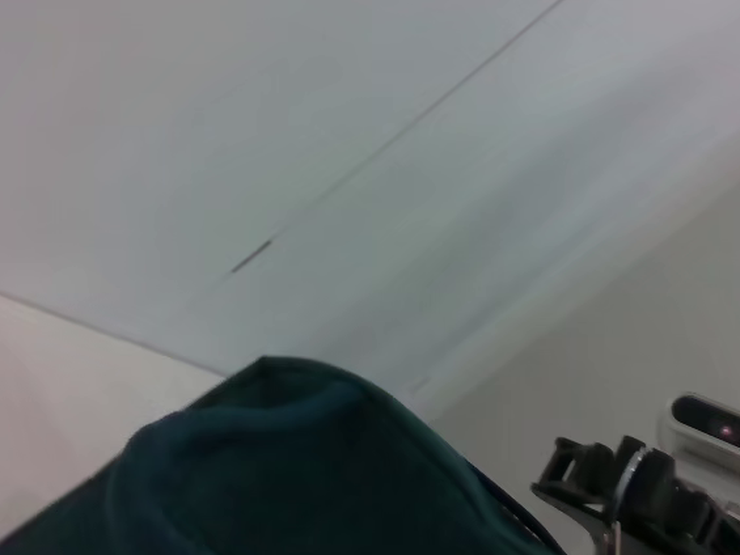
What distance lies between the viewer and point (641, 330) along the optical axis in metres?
1.690

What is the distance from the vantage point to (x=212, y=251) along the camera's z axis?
64.8 cm

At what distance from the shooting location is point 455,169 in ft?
2.620

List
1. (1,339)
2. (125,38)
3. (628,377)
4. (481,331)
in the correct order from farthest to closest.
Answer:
(628,377)
(481,331)
(1,339)
(125,38)

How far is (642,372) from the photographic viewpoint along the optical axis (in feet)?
5.488

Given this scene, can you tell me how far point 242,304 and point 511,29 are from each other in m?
0.343

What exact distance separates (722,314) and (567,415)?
37.9cm

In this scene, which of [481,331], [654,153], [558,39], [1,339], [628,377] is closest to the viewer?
[1,339]

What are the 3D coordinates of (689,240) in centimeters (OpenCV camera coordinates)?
(67.7, -7.9, 170.9)

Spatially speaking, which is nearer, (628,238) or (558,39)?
(558,39)

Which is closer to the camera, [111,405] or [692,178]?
[111,405]

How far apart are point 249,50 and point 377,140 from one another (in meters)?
0.195

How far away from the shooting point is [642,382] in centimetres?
166.9

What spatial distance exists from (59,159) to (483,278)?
0.753m

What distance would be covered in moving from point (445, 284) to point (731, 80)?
0.479m

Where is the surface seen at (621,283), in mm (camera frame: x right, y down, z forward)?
(537, 13, 1716)

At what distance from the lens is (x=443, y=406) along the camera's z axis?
1.680 meters

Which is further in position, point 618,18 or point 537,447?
point 537,447

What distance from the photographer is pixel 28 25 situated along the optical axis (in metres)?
0.388

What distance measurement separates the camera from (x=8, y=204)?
0.474 meters

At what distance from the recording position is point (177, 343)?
0.739 meters

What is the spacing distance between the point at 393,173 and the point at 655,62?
0.367m

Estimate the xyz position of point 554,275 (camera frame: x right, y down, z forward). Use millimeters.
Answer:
(318, -3, 1380)
